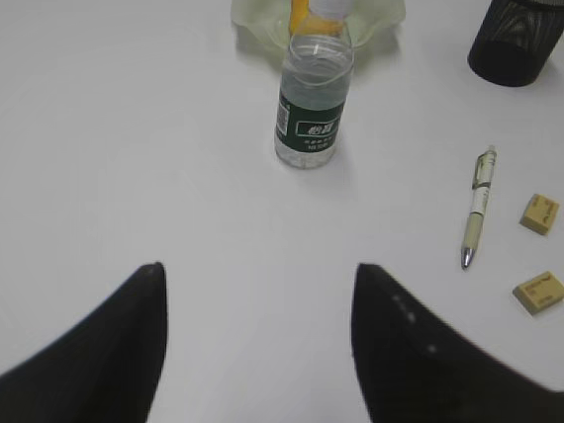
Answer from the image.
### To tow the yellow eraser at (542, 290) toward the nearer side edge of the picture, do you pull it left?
No.

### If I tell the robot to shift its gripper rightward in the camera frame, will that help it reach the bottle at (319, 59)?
Yes.

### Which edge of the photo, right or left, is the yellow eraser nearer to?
Right.

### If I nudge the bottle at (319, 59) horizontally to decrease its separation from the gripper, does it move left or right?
Left.

